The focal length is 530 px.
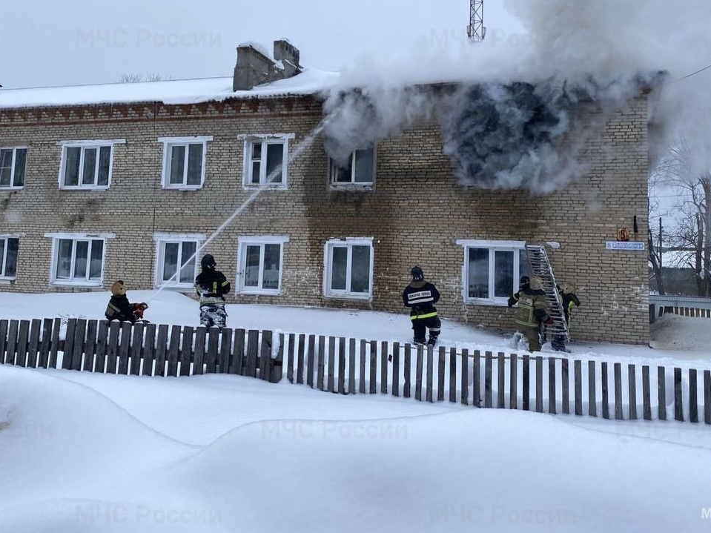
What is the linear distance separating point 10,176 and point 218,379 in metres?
13.1

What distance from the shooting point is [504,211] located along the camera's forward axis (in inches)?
486

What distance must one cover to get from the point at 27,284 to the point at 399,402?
13.5 meters

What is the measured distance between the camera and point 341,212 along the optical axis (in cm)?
1342

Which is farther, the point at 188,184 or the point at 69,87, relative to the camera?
the point at 69,87

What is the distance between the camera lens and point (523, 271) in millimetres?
12297

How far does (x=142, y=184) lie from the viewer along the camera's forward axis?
48.7ft

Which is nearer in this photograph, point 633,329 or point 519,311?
point 519,311

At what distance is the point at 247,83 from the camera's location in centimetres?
1504

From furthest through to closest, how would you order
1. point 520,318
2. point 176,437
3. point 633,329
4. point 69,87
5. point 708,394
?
point 69,87
point 633,329
point 520,318
point 708,394
point 176,437

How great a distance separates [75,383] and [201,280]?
557 centimetres

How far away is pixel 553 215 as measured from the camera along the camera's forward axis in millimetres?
12005

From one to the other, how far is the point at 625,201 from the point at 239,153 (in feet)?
31.2

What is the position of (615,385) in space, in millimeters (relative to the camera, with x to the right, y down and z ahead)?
(2851, 1307, 5772)

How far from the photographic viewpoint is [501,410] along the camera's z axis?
3.27 metres

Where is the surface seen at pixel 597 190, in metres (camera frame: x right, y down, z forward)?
(5.37, -1.69, 11.71)

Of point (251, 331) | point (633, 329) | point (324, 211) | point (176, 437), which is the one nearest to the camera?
point (176, 437)

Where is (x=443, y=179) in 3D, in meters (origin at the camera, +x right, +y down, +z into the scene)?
(2.12, -2.10, 12.73)

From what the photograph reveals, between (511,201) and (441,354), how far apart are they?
6922mm

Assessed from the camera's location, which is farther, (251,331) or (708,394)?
(251,331)

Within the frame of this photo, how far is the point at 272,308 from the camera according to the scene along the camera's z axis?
13.4m

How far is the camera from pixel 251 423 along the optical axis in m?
3.08

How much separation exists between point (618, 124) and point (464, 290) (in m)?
4.99
